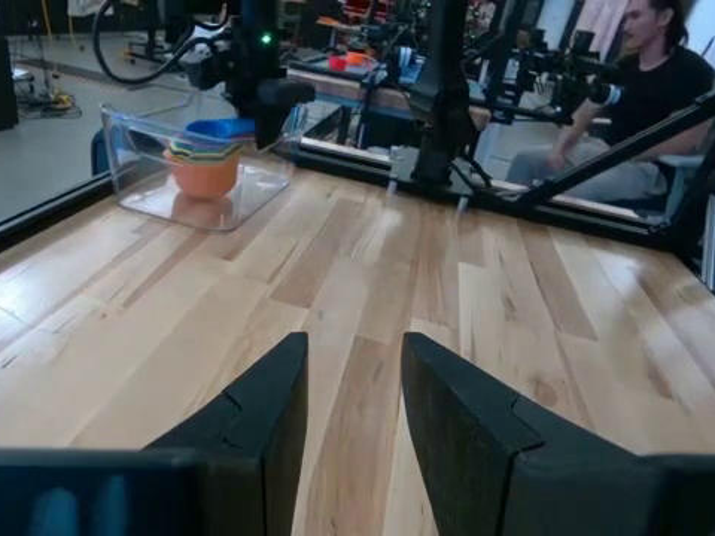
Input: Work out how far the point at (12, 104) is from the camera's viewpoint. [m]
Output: 2.99 meters from the camera.
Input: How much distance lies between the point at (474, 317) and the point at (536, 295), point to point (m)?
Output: About 0.11 meters.
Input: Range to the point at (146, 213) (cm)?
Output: Close to 52 centimeters.
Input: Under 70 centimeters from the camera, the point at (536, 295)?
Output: Yes.
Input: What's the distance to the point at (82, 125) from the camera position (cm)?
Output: Depth: 338 centimeters.
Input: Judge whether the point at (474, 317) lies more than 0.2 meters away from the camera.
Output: Yes.
